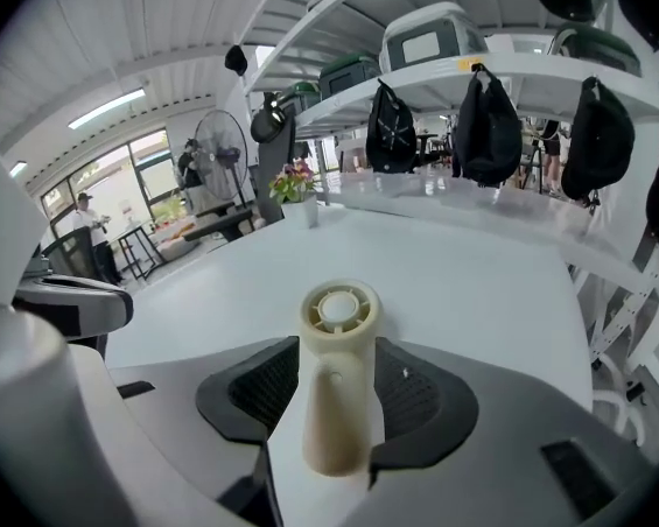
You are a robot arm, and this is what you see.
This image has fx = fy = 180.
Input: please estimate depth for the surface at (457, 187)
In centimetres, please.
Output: Roughly 61.3 centimetres
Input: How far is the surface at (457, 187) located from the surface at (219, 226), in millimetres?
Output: Roughly 929 millimetres
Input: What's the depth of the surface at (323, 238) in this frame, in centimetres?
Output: Roughly 35.7 centimetres
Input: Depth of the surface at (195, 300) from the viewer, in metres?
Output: Roughly 0.250 metres
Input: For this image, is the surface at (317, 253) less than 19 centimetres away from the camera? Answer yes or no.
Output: No
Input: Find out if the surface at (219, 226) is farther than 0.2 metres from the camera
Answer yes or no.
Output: Yes
